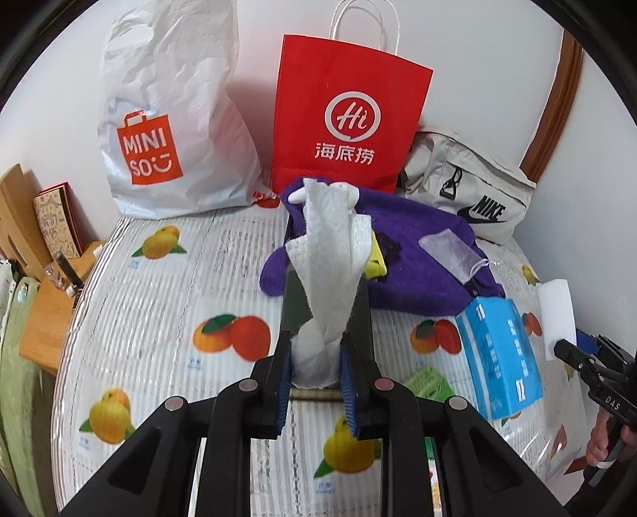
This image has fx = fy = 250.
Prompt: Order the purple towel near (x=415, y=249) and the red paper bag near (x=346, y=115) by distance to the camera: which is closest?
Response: The red paper bag.

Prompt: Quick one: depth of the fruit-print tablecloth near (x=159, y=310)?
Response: Approx. 241 mm.

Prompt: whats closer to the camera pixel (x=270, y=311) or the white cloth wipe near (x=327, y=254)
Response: The white cloth wipe near (x=327, y=254).

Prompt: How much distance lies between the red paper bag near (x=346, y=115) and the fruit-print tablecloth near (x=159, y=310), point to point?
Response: Approx. 364 mm.

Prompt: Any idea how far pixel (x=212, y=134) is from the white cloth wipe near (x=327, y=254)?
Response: Approx. 236 mm.

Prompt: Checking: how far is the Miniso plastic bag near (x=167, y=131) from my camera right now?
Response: Approx. 204 mm.

